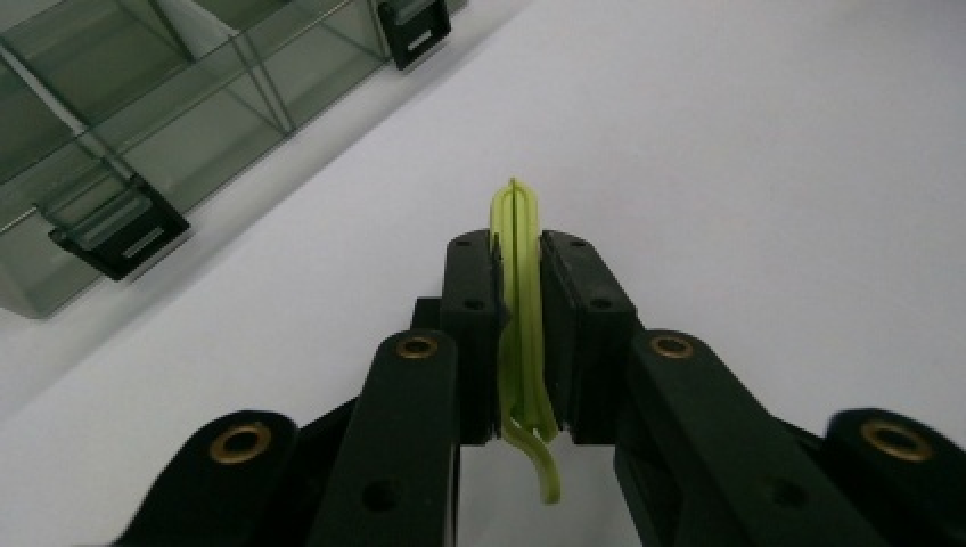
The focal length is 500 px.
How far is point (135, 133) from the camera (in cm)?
13.3
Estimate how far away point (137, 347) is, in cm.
14.0
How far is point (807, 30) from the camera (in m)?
0.185
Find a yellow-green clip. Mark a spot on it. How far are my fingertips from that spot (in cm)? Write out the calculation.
Where the fingertips would meet: pixel (527, 282), depth ≈ 11.2 cm
Yellow-green clip: pixel (522, 317), depth ≈ 9.3 cm
Ahead = object depth - fingertip depth = 9.3 - 11.2 = -1.9 cm
Right of the fingertips ≈ -0.2 cm
Down from the fingertips ≈ 0.6 cm
Distance = √(ahead² + right² + down²) = √((-1.9)² + (-0.2)² + 0.6²) = 2.0 cm
